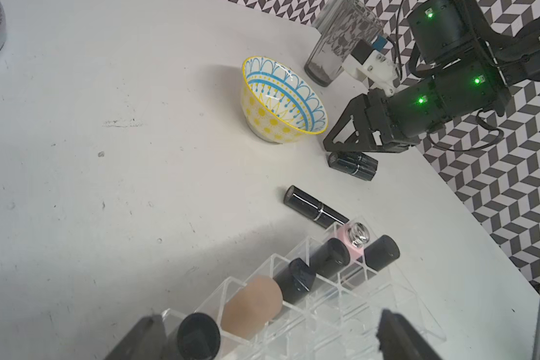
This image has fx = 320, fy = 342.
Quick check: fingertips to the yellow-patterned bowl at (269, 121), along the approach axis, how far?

Still 26.9 cm.

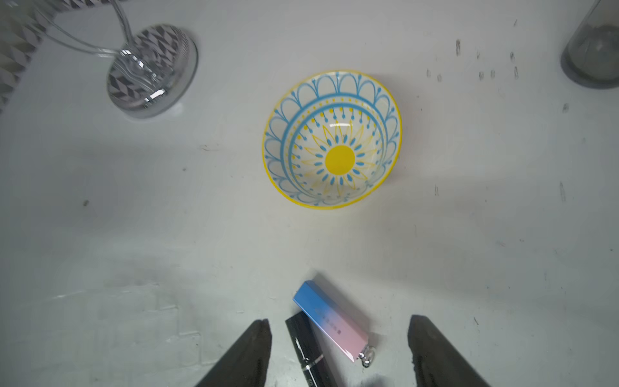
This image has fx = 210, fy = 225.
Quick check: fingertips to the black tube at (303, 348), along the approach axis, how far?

Still 5.1 cm.

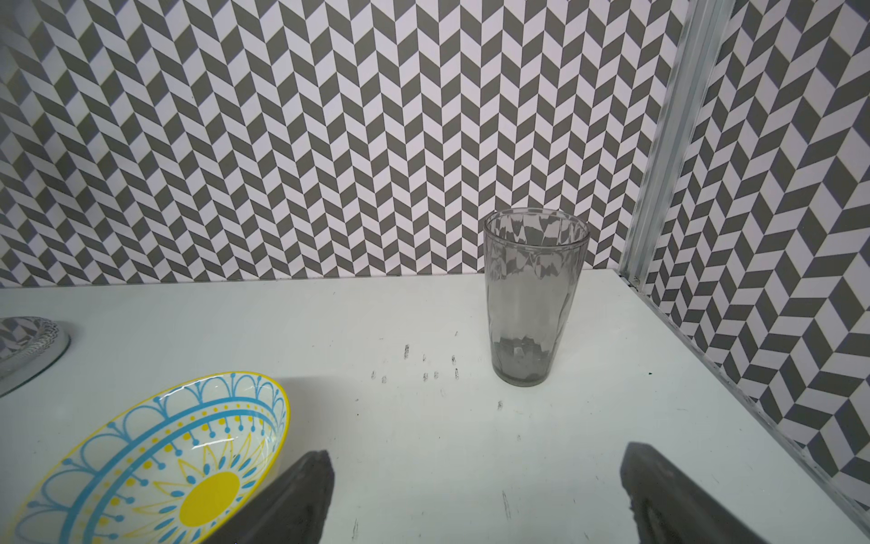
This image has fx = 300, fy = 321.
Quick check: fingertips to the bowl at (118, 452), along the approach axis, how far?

Still 6.7 cm.

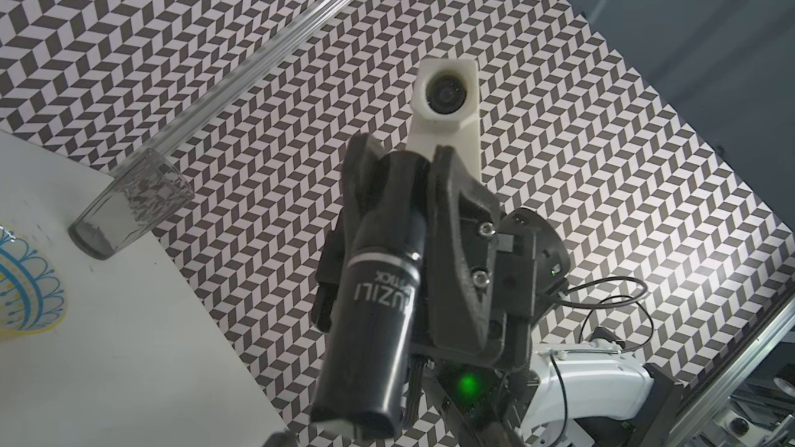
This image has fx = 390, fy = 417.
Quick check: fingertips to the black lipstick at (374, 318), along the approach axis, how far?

Still 1.3 cm.

